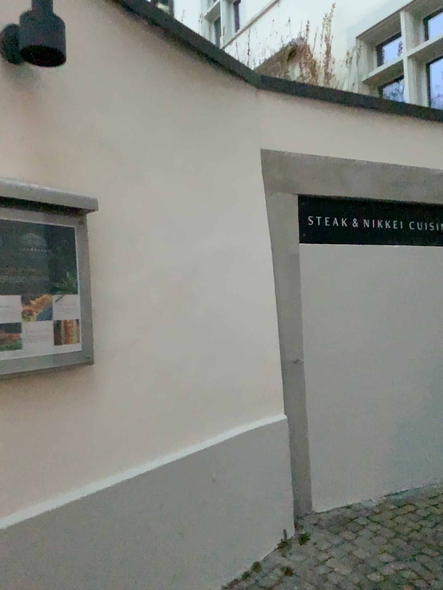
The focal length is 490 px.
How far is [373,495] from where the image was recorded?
2.98 metres

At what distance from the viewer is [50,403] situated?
5.18 ft

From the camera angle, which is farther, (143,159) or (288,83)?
(288,83)

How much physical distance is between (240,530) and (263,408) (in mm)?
575

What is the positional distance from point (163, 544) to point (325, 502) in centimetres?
128

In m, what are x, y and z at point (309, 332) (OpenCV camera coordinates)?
(0.52, 0.25, 2.84)

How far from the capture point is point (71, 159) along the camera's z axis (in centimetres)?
170

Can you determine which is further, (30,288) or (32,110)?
(32,110)

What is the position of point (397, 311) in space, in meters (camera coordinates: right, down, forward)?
(1.14, 0.15, 3.15)

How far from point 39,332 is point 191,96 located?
4.61ft

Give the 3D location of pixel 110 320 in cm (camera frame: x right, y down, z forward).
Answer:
(-40, 12, 180)

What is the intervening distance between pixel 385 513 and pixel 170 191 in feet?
7.02

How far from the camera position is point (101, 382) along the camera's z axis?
175 centimetres

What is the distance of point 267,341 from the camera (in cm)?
258

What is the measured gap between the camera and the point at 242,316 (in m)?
2.45

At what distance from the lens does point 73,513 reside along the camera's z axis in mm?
1587

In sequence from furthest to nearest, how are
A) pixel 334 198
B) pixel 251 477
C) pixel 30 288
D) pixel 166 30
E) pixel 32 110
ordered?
pixel 334 198 > pixel 251 477 > pixel 166 30 > pixel 32 110 > pixel 30 288

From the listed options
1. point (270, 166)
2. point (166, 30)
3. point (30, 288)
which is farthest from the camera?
point (270, 166)

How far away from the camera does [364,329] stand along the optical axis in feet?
9.95

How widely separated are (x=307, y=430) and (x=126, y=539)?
1.35 metres

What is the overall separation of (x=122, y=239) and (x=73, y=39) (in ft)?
2.40

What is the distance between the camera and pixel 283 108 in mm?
2828

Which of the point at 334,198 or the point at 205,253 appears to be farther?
the point at 334,198
